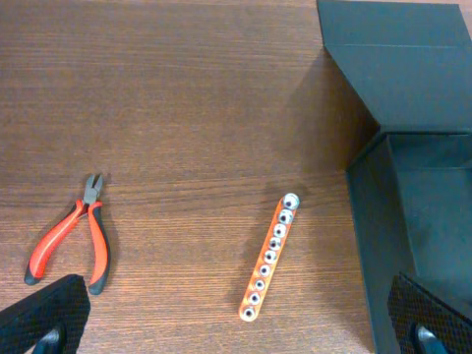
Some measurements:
Does the end effector need a leftward or rightward shift to align with the red-handled pliers?
a) right b) left
b
How much reach is still needed along the approach axis to get level with the red-handled pliers?
a) 184 millimeters b) 126 millimeters c) 267 millimeters d) 388 millimeters
a
